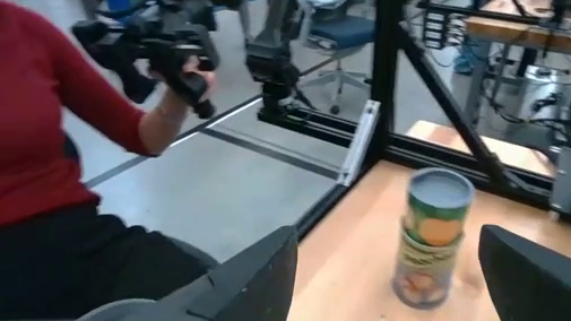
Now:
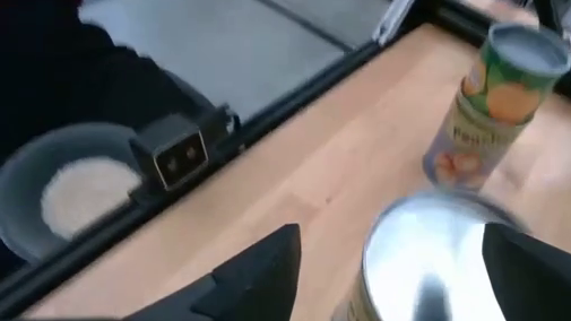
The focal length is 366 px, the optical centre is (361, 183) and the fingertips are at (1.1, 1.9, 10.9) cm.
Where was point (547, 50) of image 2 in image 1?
[457, 185]
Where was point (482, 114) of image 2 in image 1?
[419, 243]
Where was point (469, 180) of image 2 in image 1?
[432, 294]
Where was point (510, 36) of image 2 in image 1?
[426, 181]
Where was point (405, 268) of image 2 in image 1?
out of view
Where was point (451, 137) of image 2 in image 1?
[405, 262]
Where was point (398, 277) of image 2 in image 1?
out of view
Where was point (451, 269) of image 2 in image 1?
out of view
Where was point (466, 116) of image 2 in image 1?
[410, 246]
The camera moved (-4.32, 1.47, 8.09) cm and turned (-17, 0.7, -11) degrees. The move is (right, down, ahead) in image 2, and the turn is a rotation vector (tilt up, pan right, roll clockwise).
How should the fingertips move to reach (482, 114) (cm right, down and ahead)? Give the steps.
Same point in image 1: (419, 243)
Lens distortion: small
Corrected for the turn = (419, 243) rotated by (17, -0.7, 11) degrees = (412, 144)
Disparity in x = 412 - 482 = -70 px
Pixels from centre = 412 - 361 = 51 px
Depth = (focal length × move right - pixels from centre × move ahead) / disparity = (366 × (-4.32) - 51 × 8.09) / (-70) = (-1581.12 - 412.59) / (-70) = -1993.71 / (-70) = 28.5 cm
Right of the camera = (x - centre x) × depth / focal length = (482 - 361) × 28.5 / 366 = 9.4 cm
Down from the camera = (y - centre y) × depth / focal length = (114 - 183) × 28.5 / 366 = -5.4 cm
From the fingertips = (right, down, depth) - fingertips = (9.4, -5.4, 28.5) - (1.1, 1.9, 10.9) = (8.3, -7.3, 17.6) cm
Would the fingertips close on that exact spot? no
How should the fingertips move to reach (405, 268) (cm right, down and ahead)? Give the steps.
Same point in image 1: out of view, so can't triangulate
Depth ≈ 11.3 cm
Right of the camera = (x - centre x) × depth / focal length = (405 - 361) × 11.3 / 366 = 1.4 cm
Down from the camera = (y - centre y) × depth / focal length = (268 - 183) × 11.3 / 366 = 2.6 cm
From the fingertips = (right, down, depth) - fingertips = (1.4, 2.6, 11.3) - (1.1, 1.9, 10.9) = (0.3, 0.7, 0.4) cm
Would the fingertips close on that exact spot? yes
